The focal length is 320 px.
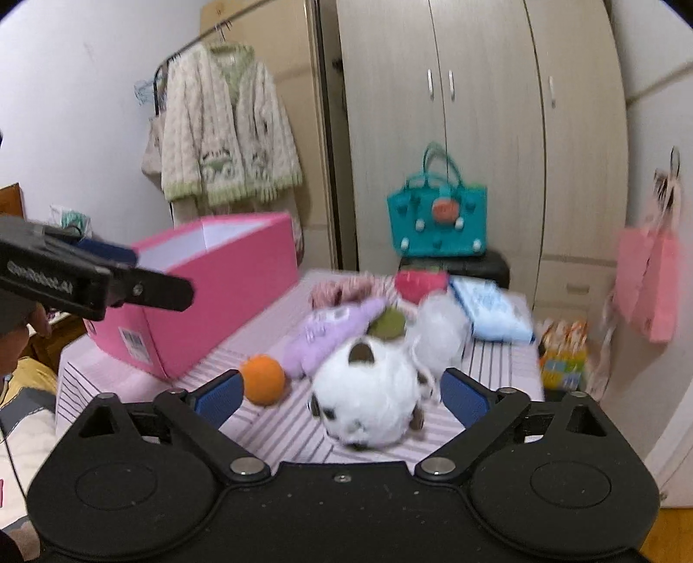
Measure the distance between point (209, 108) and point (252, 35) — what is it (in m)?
0.576

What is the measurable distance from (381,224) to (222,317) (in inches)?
34.96

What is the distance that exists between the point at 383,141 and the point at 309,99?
39.8 cm

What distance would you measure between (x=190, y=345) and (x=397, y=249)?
0.780m

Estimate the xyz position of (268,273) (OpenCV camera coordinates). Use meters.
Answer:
(-0.097, -0.034, 0.420)

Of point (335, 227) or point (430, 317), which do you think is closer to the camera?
point (430, 317)

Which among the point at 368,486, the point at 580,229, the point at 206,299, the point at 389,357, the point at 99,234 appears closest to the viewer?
the point at 368,486

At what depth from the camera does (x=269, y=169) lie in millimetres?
1130

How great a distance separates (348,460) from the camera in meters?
0.209

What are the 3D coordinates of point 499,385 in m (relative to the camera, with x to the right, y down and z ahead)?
(0.146, 0.080, 0.265)

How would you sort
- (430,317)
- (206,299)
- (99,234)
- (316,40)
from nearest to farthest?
(430,317), (206,299), (316,40), (99,234)

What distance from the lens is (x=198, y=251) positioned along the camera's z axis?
0.535 meters

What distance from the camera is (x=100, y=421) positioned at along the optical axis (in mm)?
68

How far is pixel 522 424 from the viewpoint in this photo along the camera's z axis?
0.078m

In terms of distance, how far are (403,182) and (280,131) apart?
1.663 ft

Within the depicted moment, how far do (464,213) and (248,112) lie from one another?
828 millimetres

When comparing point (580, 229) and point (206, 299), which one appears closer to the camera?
point (206, 299)

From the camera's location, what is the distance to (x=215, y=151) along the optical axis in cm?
92.4

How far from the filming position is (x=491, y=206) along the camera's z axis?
969 millimetres

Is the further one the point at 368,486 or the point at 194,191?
the point at 194,191

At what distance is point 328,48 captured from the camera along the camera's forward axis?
42.57 inches

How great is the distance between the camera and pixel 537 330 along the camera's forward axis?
104.7 centimetres

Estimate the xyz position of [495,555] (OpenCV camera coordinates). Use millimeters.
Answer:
(26, 43, 36)
